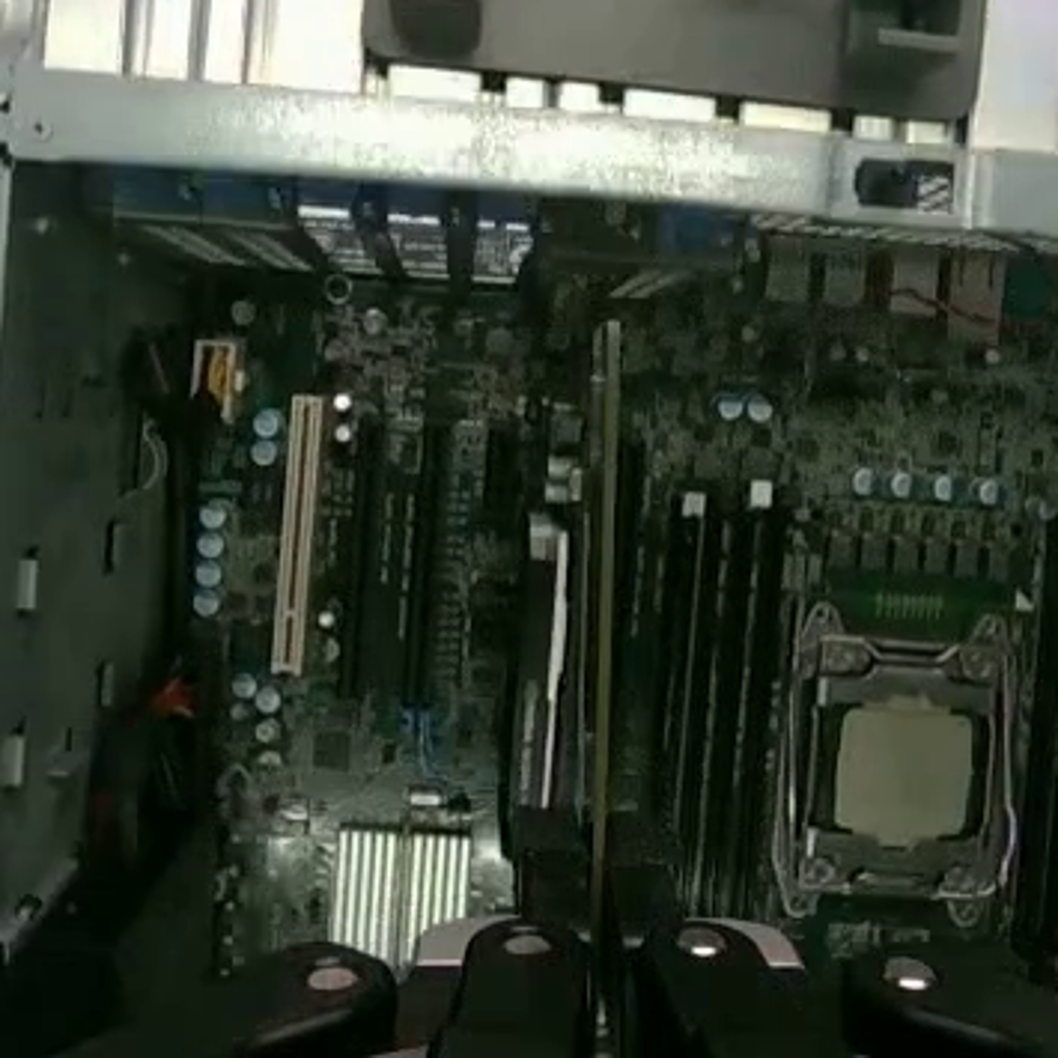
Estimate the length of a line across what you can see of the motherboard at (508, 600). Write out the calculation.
True span ≈ 27.7 cm
Endpoints: (192, 605), (1053, 592)
Span in pixels = √((1053 − 192)² + (605 − 592)²) = 861 px
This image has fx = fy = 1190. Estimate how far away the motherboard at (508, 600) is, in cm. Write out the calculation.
Depth = focal length × true span ÷ span in pixels = 1190 × 27.7 ÷ 861 = 38.3 cm
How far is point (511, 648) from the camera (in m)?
0.377
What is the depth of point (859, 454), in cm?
38.2
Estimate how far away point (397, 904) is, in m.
0.369
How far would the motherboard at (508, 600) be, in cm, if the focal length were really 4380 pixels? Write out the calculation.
Depth = focal length × true span ÷ span in pixels = 4380 × 27.7 ÷ 861 = 140.9 cm
